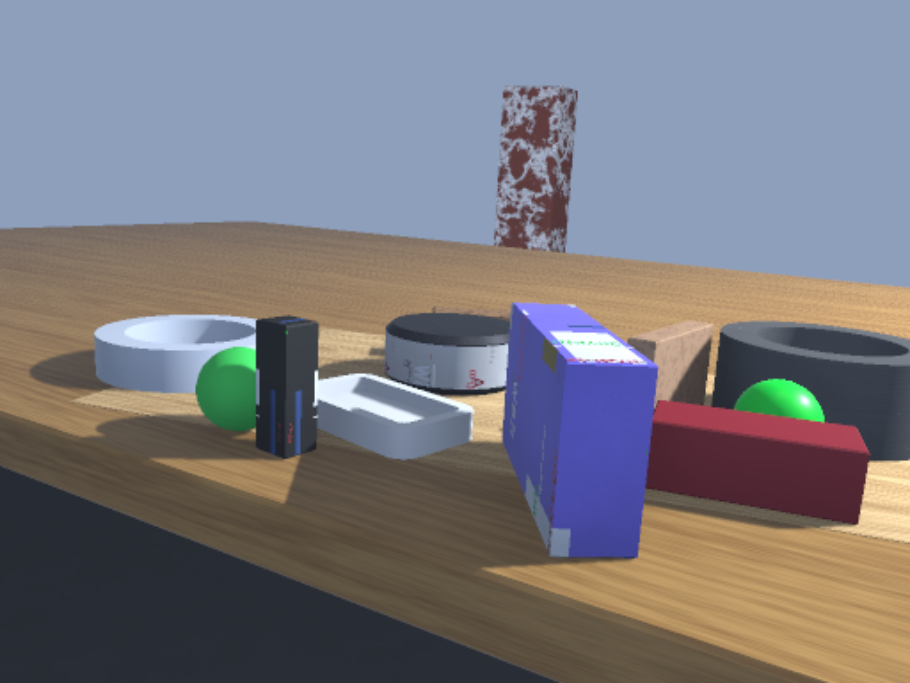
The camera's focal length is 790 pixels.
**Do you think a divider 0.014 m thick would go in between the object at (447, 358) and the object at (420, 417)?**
Yes

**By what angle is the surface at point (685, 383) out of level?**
90°

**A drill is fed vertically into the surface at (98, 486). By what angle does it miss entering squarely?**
90°

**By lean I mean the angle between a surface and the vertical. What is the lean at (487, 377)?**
0°

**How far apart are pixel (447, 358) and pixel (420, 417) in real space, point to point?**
0.065 m

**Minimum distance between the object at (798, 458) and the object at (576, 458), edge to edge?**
0.022 m

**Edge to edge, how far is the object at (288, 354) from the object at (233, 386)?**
0.007 m

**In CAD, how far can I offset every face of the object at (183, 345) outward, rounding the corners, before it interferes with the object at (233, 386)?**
0.049 m

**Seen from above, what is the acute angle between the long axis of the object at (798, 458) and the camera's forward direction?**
71°

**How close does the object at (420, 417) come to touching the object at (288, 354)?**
0.018 m

